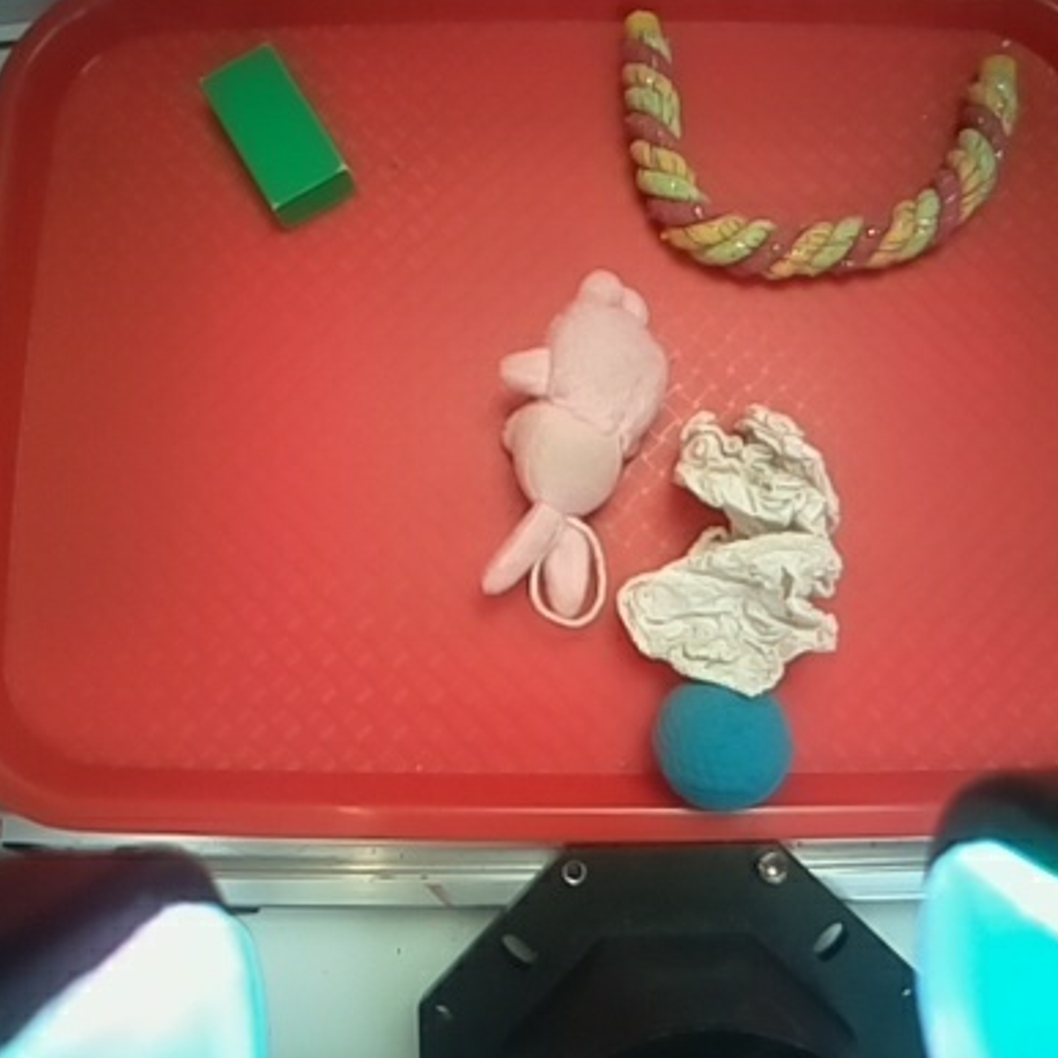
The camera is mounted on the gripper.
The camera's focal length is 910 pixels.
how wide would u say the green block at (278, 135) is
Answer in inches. 1.2 in
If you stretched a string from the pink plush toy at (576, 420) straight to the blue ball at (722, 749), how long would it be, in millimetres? 104 mm
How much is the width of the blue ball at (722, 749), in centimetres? 4.0 cm
